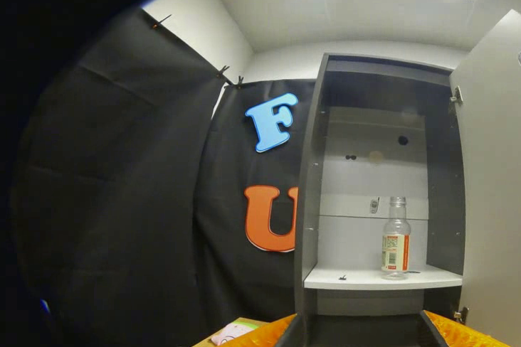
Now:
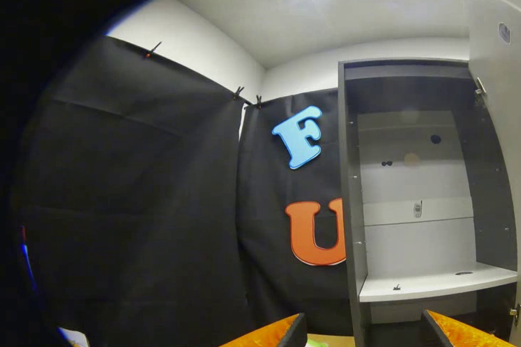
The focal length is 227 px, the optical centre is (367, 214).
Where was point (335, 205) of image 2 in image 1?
[293, 193]
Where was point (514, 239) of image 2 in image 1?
[463, 244]
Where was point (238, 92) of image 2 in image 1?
[222, 71]
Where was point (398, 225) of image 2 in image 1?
[352, 218]
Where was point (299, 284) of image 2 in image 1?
[248, 267]
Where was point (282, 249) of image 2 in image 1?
[236, 231]
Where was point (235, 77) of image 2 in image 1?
[224, 57]
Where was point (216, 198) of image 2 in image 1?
[179, 173]
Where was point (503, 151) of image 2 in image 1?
[465, 158]
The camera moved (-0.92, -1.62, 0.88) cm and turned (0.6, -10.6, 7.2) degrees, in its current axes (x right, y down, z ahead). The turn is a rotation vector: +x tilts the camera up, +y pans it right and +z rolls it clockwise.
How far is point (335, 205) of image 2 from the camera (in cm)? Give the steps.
Same point in image 1: (293, 193)
Lens distortion: small
Without the rotation = (293, 193) rotated by (-0.6, 10.6, -7.2) degrees = (335, 203)
Shift in y = 203 − 205 = -2 px, too small to triangulate
Depth by eye ≈ 84.8 cm
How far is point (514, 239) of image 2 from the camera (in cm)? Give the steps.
Same point in image 1: (463, 244)
Lens distortion: too large to triangulate
Depth by eye ≈ 40.5 cm
